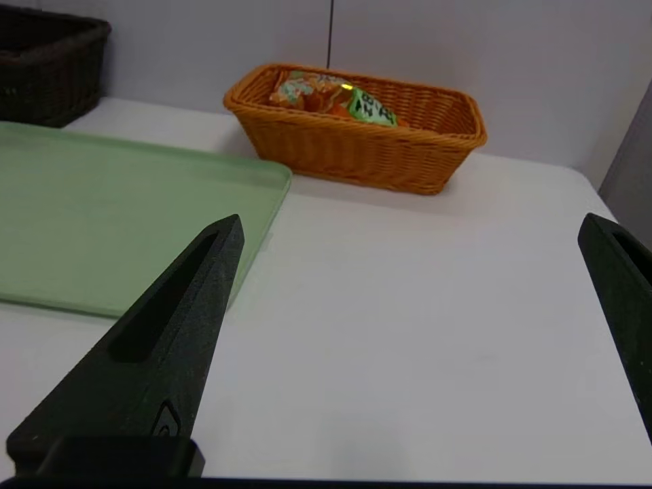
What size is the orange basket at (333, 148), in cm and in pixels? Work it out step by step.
True span ≈ 26.3 cm
Edge pixels: (226, 107), (474, 148)
Apparent span = √((474 - 226)² + (148 - 107)²) = 251 px
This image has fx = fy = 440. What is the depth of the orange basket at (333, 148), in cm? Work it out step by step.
Depth = focal length × true span / apparent span = 440 × 26.3 / 251 = 46.1 cm
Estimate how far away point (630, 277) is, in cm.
9.2
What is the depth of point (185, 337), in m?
0.082
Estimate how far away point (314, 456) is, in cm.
25.5
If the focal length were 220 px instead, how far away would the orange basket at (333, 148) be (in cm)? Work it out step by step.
Depth = focal length × true span / apparent span = 220 × 26.3 / 251 = 23.1 cm
